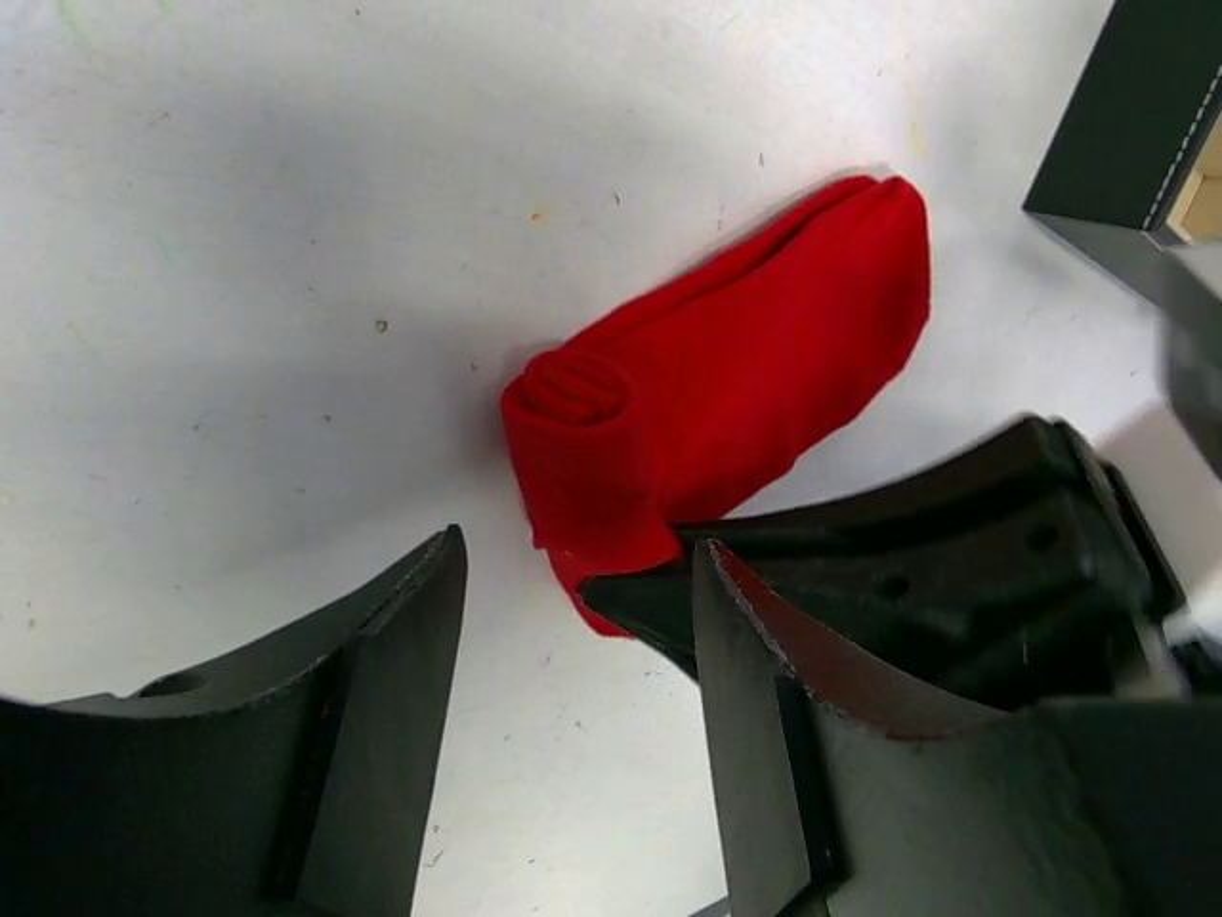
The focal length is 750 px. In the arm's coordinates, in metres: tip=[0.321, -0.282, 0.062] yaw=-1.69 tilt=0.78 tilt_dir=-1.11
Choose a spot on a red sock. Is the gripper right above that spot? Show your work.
Red sock: at (753, 390)
Going straight down, the gripper lands at: (455, 459)
Offset right in the image ≈ 0.094 m
Offset up in the image ≈ -0.002 m
Image right, in the arm's axes = (cos(yaw), sin(yaw)) = (cos(-1.69), sin(-1.69)) = (-0.119, -0.993)
Image up, in the arm's axes = (-sin(yaw), cos(yaw)) = (0.993, -0.119)
Move = offset right * image right + offset up * image up = 0.094 * (-0.119, -0.993) + (-0.002) * (0.993, -0.119) = (-0.013, -0.093) m
Target = tip + move = (0.321, -0.282) + (-0.013, -0.093) = (0.308, -0.375) m
Length of the move = sqrt((-0.013)^2 + (-0.093)^2) = 0.094 m
Lined up (within 0.02 m)? 0.094 >= 0.02, so no
